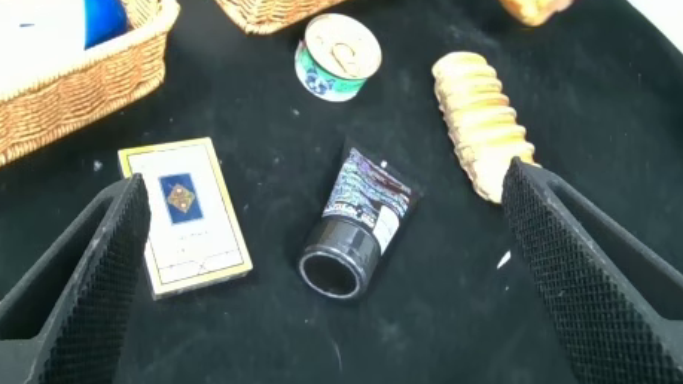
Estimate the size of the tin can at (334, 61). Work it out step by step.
Real size ≈ 6.7 cm
Opposite edges: (318, 96), (355, 21)
Size in pixels = √((355 − 318)² + (96 − 21)²) = 84 px
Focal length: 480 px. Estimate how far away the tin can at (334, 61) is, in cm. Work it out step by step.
Depth = focal length × real size / size in pixels = 480 × 6.7 / 84 = 38.3 cm
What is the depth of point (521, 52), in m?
0.510
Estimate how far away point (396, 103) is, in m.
0.418
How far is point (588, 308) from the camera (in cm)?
9.0
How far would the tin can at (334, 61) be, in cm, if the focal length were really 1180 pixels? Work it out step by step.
Depth = focal length × real size / size in pixels = 1180 × 6.7 / 84 = 94.1 cm
